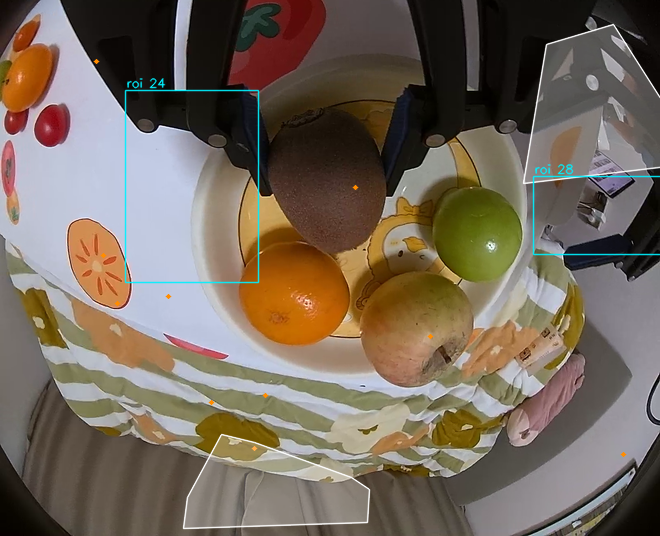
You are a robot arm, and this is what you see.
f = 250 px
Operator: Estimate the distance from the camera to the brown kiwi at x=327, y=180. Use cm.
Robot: Looks like 9.3cm.
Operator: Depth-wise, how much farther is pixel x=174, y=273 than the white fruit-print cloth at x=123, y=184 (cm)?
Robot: About 3.3cm.
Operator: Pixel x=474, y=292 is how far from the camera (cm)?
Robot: Roughly 16.4cm.
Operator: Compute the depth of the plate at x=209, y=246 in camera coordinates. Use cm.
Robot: 11.7cm or so.
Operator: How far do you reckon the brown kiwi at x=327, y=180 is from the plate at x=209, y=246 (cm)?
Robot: Somewhere around 6.9cm.
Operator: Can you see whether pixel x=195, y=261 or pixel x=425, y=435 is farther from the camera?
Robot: pixel x=425, y=435
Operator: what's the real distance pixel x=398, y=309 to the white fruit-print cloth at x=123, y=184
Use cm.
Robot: 18.8cm or so.
